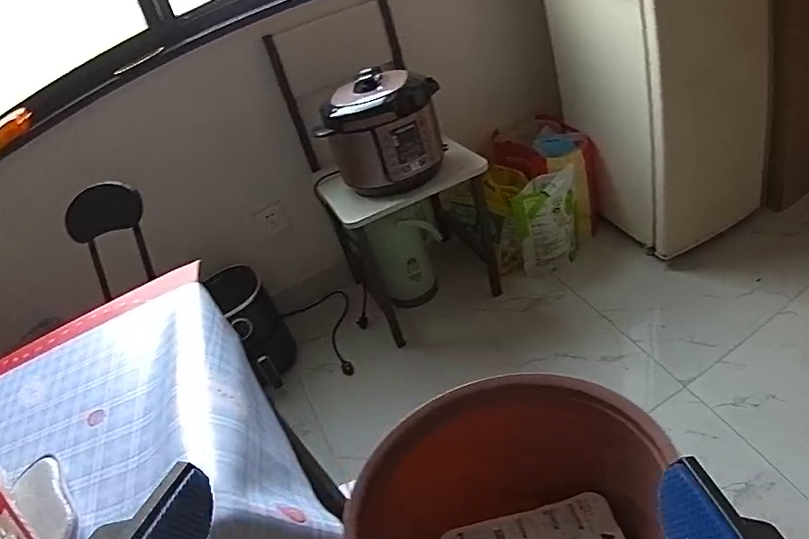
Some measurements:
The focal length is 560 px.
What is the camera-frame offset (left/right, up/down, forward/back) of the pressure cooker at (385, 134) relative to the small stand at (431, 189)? Left 10.3 centimeters, then up 10.5 centimeters, then back 11.0 centimeters.
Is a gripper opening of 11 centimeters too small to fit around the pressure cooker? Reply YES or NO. YES.
